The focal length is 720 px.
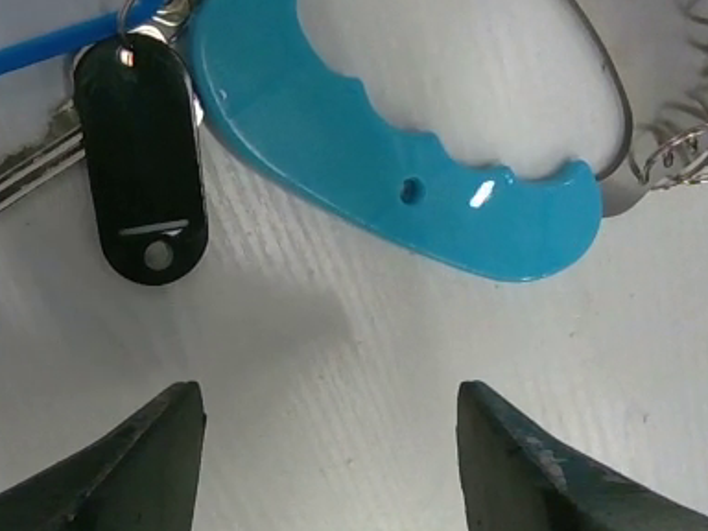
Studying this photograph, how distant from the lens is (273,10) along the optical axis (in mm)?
146

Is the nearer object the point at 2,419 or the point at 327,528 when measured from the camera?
the point at 2,419

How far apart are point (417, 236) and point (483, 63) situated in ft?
0.14

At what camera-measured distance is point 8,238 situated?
0.444ft

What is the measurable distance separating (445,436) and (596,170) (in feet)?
0.27

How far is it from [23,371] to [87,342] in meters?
0.01

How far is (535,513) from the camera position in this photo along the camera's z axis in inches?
3.50

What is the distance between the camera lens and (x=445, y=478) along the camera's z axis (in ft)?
0.63

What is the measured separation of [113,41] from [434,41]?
71 mm

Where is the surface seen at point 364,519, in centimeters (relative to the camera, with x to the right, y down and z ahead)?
(0.3, 6.6, 18.4)

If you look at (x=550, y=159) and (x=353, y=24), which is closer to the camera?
(x=353, y=24)

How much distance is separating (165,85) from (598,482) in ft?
0.34

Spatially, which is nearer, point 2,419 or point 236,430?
point 2,419

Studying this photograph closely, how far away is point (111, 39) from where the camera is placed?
134 millimetres

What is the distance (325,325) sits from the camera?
168mm

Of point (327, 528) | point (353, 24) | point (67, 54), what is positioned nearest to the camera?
point (67, 54)

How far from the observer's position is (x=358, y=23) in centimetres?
15.8

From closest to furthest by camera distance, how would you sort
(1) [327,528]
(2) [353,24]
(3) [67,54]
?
(3) [67,54] < (2) [353,24] < (1) [327,528]

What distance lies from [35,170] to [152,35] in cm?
3.4

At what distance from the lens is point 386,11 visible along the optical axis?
0.526 feet

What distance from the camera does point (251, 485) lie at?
6.60 inches

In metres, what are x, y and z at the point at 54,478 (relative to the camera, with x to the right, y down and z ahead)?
(-0.039, 0.028, 0.092)

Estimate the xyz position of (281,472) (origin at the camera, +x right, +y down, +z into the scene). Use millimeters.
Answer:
(-18, 50, 170)
